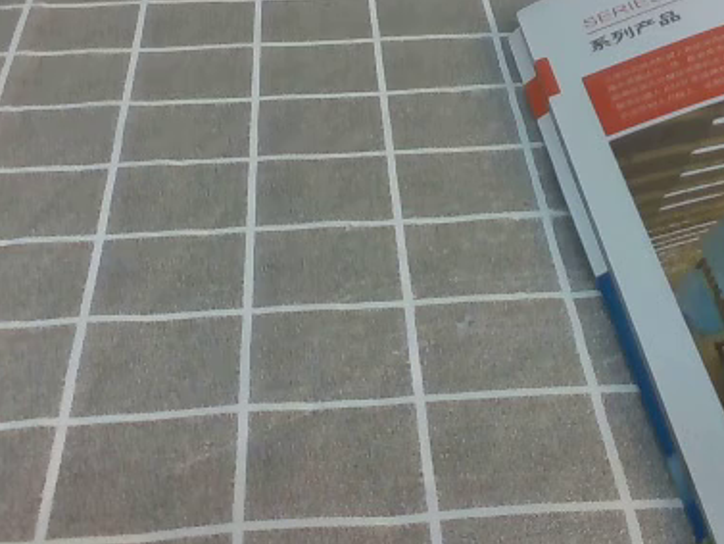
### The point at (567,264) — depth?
375 millimetres.

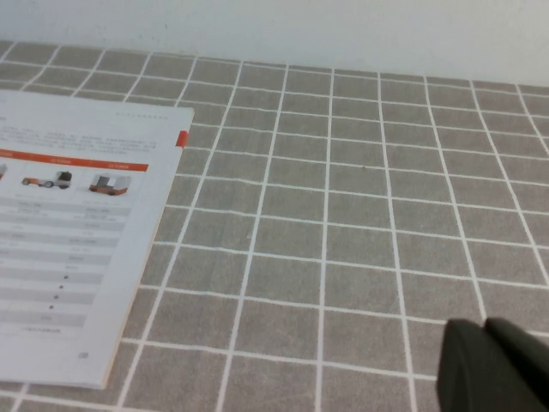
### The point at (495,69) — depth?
548 millimetres.

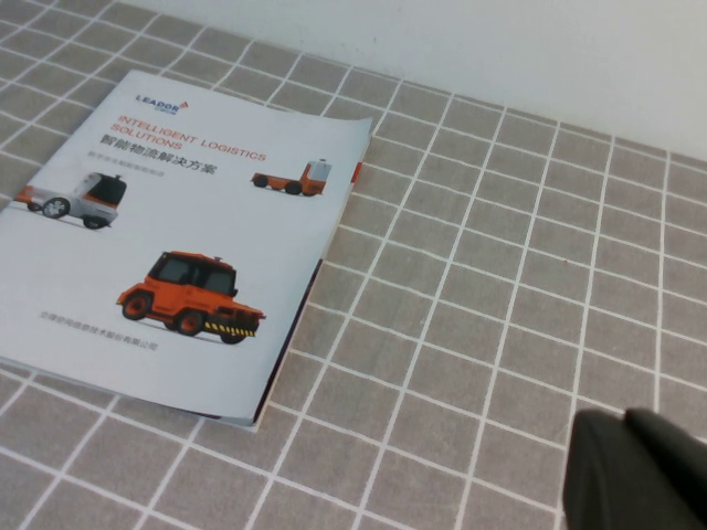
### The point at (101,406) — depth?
362 millimetres.

